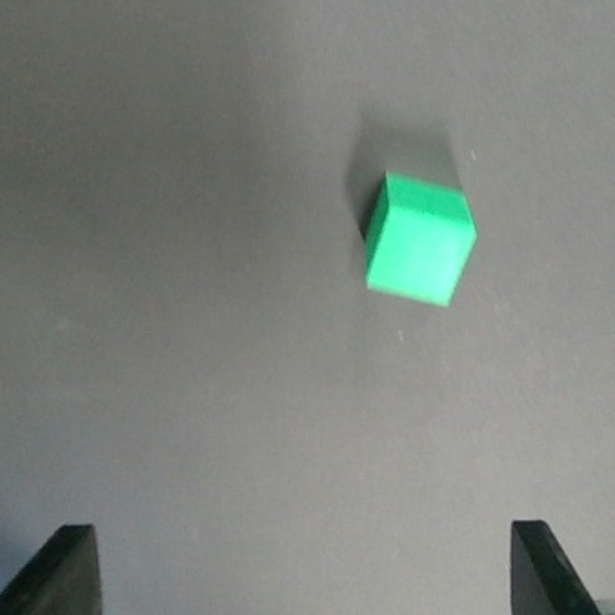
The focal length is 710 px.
### left or right for the green cube at pixel (421, 235)
Use a full sentence.
Relative to the end effector, the green cube at pixel (421, 235) falls on the right.

### how far ahead of the gripper tips is the green cube at pixel (421, 235) along its axis
Measure in cm. No need to be exact. Use a full sentence.
To be level with the green cube at pixel (421, 235), the gripper must still advance 12 centimetres.

